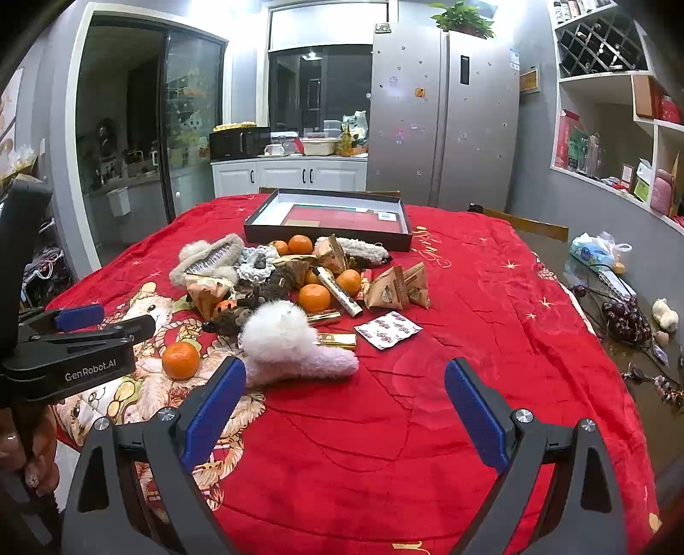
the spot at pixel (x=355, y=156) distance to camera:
175.1 cm
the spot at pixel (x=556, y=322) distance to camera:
28.1 cm
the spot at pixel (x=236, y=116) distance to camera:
192.7 cm
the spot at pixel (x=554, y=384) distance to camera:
20.1 cm
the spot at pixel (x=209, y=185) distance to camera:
204.5 cm
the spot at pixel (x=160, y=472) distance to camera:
4.2 cm
